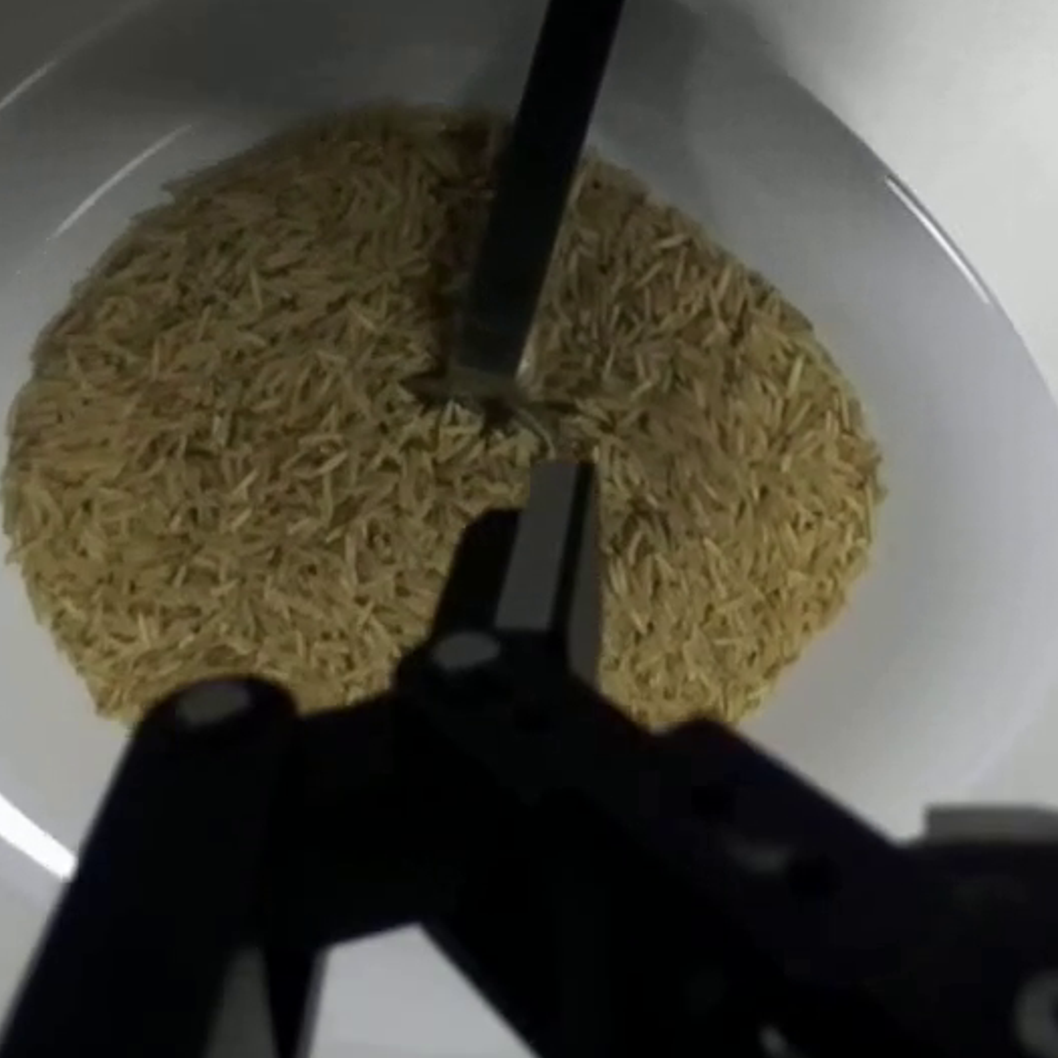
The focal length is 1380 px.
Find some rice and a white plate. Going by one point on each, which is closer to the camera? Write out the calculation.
Rice: pixel (244, 494), depth ≈ 25.1 cm
White plate: pixel (351, 21), depth ≈ 20.9 cm
Depths: 20.9 < 25.1
Closer to the camera: white plate
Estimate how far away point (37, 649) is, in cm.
26.1
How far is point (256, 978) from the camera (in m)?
0.089
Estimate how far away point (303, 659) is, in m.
0.262
